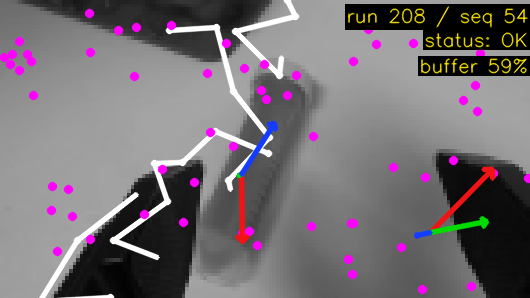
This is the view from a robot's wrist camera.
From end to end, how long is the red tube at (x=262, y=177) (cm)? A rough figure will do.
12 cm
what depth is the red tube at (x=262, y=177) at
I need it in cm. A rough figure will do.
16 cm
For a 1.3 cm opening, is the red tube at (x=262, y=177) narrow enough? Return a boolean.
False
